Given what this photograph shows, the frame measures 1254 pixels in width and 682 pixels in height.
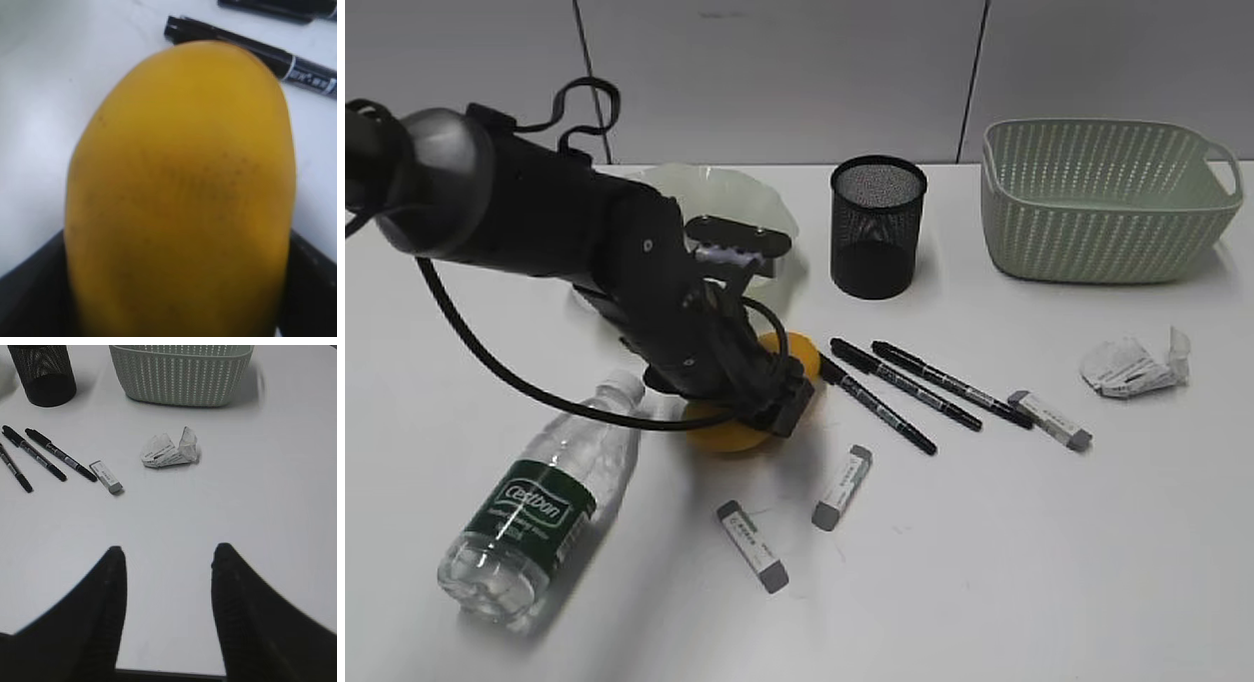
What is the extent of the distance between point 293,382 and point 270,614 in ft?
1.786

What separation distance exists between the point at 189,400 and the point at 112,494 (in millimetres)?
188

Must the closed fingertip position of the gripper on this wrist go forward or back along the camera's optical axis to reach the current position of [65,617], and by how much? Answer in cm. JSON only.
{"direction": "back", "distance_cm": 4.5}

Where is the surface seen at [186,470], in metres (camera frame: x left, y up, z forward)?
(-0.023, 0.055, 0.432)

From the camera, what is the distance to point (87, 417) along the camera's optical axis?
0.487 m

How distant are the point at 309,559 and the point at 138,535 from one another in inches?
7.23

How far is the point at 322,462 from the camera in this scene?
1.444 ft

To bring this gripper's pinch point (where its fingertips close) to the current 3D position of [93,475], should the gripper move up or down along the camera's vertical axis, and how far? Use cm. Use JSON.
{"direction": "up", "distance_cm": 6.7}

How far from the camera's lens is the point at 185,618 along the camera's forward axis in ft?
1.074

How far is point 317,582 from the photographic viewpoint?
1.139 ft

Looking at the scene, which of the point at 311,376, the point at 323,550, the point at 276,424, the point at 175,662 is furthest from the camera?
the point at 311,376

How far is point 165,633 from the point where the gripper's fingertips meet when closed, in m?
0.216

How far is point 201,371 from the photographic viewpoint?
44.3 cm

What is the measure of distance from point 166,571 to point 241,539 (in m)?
0.091

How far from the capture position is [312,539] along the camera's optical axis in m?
0.375

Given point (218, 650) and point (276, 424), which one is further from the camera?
point (276, 424)

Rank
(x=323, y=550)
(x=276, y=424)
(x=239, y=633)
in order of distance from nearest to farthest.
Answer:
(x=239, y=633) → (x=323, y=550) → (x=276, y=424)

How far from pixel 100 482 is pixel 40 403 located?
0.567 ft

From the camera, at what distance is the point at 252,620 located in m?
0.076

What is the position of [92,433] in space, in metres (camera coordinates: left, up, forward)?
(0.104, 0.109, 0.468)

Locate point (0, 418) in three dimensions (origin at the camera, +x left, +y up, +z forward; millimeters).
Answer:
(234, 132, 483)

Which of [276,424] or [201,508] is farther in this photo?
[276,424]

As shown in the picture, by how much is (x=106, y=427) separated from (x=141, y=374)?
0.085 metres

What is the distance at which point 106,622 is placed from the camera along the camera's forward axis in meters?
0.089

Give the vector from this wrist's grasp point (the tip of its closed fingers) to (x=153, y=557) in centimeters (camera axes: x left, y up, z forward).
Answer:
(1.6, -2.5, 24.1)

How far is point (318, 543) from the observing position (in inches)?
14.65

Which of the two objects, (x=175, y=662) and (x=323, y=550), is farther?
(x=323, y=550)
